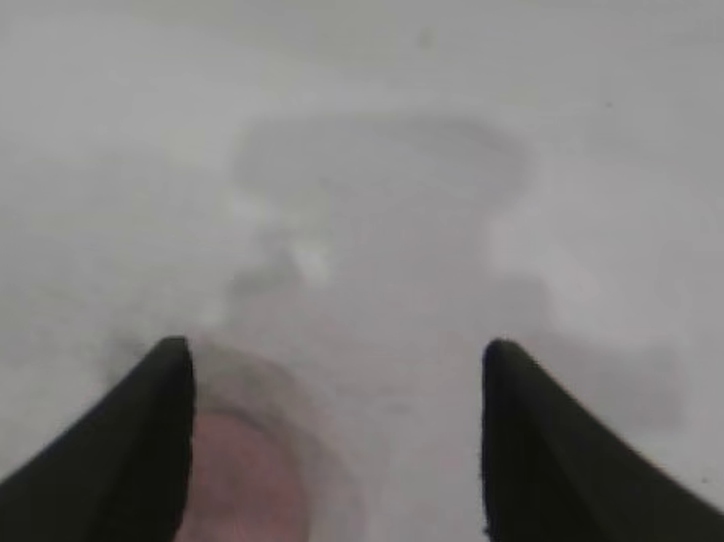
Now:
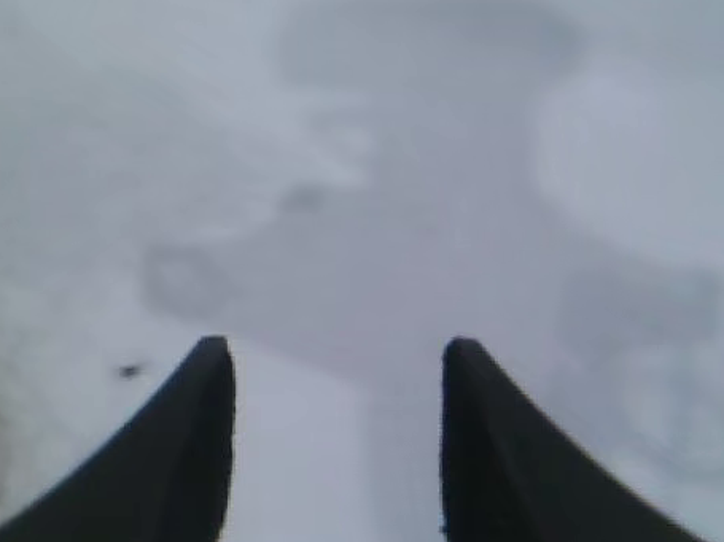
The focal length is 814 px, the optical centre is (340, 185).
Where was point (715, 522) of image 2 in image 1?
out of view
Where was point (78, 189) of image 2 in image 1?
[74, 350]
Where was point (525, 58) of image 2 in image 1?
[536, 241]
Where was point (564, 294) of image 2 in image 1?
hidden
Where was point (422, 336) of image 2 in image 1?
[424, 520]
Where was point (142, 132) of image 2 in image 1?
[147, 294]
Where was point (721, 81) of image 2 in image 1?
out of view
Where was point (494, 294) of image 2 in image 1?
hidden
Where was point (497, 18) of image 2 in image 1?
[509, 201]
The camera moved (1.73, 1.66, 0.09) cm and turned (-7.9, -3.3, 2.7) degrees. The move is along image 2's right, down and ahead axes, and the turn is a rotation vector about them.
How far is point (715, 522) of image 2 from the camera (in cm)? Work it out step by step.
In image 1: out of view, so can't triangulate
Depth by eye ≈ 25.0 cm
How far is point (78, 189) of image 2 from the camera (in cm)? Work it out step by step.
In image 1: (74, 350)
Lens distortion: small
With the camera's turn undone = (74, 350) rotated by (7.9, 3.3, -2.7) degrees = (135, 245)
Parallax in x = 135 - 78 = 57 px
Pixels from centre = 135 - 340 = -205 px
Depth = (focal length * move right - pixels from centre * move ahead) / parallax = (814 * 1.73 - (-205) * 0.09) / 57 = (1408.22 - (-18.45)) / 57 = 1426.67 / 57 = 25.0 cm
